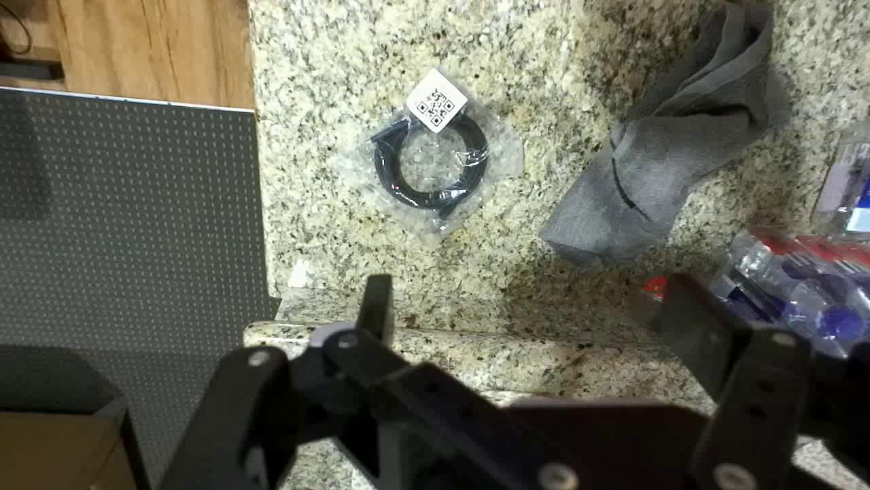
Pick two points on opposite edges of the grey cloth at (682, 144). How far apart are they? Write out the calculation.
Real size ≈ 11.7 cm
Edge pixels: (634, 104), (716, 172)
Size in pixels = √((716 - 634)² + (172 - 104)²) = 107 px
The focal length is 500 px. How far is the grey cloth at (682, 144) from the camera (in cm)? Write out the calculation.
Distance = focal length × real size / size in pixels = 500 × 11.7 / 107 = 54.7 cm
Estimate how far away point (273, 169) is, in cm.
60.1
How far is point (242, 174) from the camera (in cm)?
151.5
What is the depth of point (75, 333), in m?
1.76
